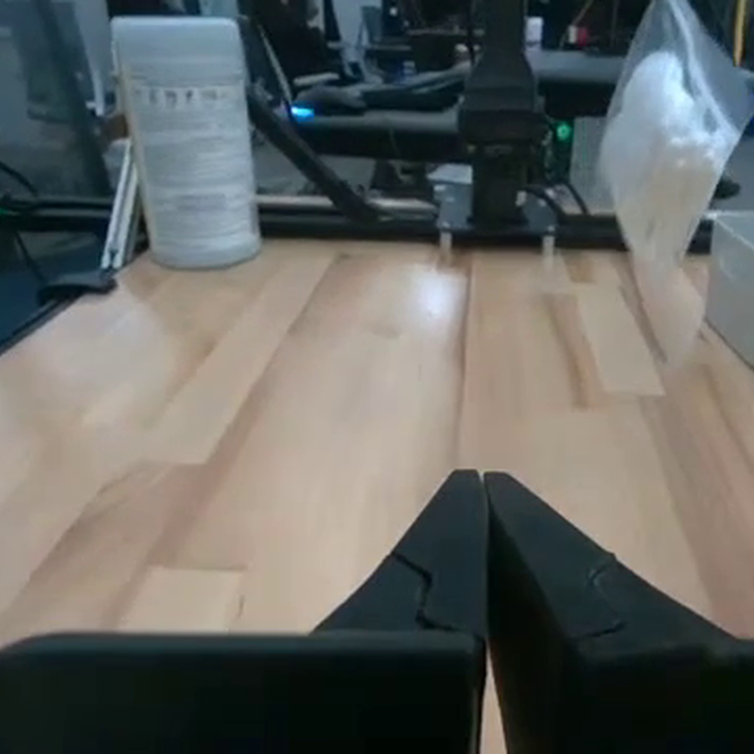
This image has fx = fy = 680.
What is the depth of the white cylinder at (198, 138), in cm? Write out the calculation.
Actual size ≈ 10.1 cm
Edges: (134, 146), (249, 132)
Size in the image = √((249 − 134)² + (146 − 132)²) = 116 px
Depth = focal length × actual size / size in the image = 680 × 10.1 / 116 = 59.2 cm
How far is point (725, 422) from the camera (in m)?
0.418
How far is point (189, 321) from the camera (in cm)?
54.4
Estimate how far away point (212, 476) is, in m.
0.362
